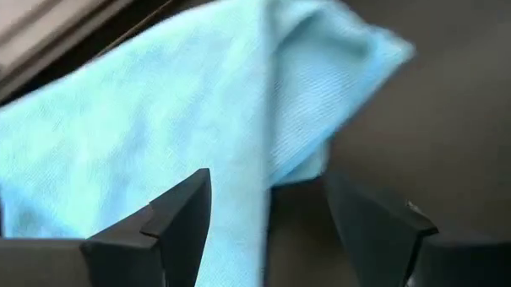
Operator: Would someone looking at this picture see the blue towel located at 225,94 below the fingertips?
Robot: No
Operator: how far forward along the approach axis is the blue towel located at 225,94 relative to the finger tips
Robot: 5.6 cm
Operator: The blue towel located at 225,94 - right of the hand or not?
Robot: No
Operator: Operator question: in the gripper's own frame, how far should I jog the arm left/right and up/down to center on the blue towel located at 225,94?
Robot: Left by 2.0 cm, then up by 2.6 cm
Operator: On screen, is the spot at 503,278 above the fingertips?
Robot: No
